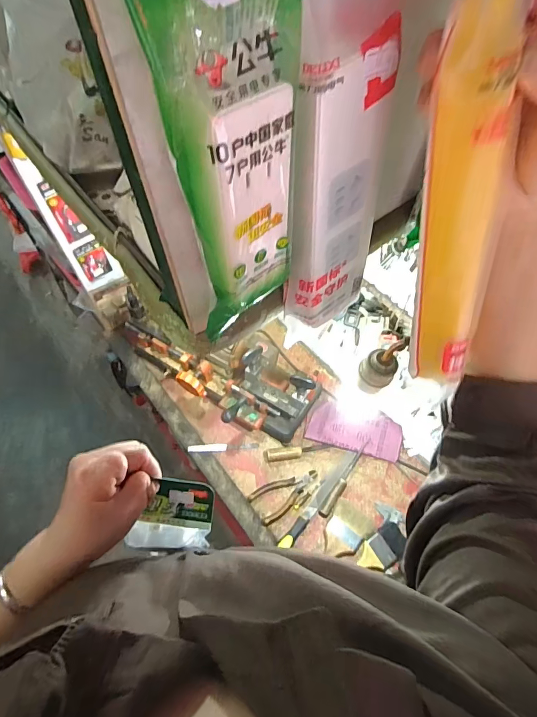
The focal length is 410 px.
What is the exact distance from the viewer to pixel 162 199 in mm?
196

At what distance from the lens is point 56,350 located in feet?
6.072

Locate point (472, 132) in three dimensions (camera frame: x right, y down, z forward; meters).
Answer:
(0.086, -0.096, 0.172)

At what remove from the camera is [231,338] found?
0.306 meters

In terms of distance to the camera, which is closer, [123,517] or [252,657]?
[252,657]

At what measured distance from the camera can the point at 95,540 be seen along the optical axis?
1.039 feet

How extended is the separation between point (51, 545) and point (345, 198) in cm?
33.3

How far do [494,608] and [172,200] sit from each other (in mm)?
290

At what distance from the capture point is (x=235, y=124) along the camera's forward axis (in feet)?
0.514

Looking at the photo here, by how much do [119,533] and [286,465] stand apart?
1.966ft

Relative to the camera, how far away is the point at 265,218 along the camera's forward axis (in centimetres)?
20.4

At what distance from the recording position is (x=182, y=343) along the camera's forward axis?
0.299 m

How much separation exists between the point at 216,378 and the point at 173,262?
72.0cm

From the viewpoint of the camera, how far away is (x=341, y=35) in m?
0.171

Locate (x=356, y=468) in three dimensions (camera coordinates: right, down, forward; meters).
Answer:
(0.192, 0.240, 0.886)

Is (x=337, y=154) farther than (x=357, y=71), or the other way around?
(x=337, y=154)

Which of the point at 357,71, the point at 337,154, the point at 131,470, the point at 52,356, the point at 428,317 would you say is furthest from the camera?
the point at 52,356

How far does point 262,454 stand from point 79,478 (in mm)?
628

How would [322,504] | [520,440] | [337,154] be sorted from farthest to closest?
[322,504] → [520,440] → [337,154]

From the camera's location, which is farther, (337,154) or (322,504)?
(322,504)

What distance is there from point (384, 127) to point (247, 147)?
0.318 feet

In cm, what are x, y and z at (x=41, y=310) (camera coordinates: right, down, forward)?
(-113.4, -23.9, 202.6)

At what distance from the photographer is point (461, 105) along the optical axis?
0.167 meters
